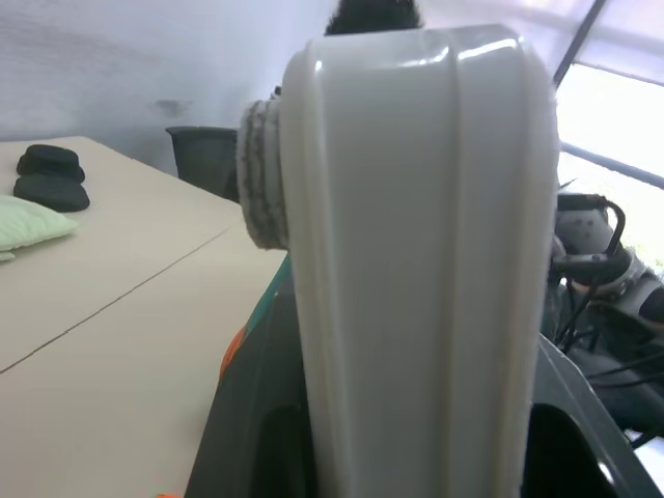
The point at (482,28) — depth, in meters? 0.061 m
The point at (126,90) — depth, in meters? 0.870 m
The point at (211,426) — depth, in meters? 0.062 m
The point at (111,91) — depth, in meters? 0.846 m
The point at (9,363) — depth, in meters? 0.338 m
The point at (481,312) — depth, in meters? 0.062 m
